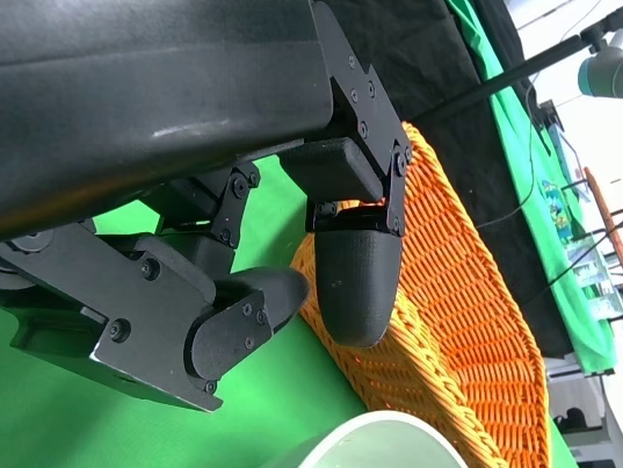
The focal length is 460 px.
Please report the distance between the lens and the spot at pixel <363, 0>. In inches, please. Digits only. 28.7
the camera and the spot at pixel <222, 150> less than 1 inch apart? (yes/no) no
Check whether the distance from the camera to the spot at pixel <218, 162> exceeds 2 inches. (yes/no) yes
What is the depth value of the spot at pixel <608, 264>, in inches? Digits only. 36.9
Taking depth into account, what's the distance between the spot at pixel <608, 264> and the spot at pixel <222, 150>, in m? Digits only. 1.090
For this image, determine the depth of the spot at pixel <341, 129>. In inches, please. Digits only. 4.7
